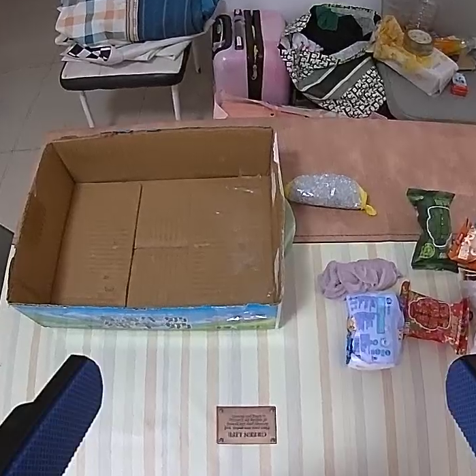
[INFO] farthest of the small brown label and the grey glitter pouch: the grey glitter pouch
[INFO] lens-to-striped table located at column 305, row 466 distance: 0.49 m
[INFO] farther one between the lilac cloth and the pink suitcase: the pink suitcase
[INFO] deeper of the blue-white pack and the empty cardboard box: the empty cardboard box
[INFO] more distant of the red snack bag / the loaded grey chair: the loaded grey chair
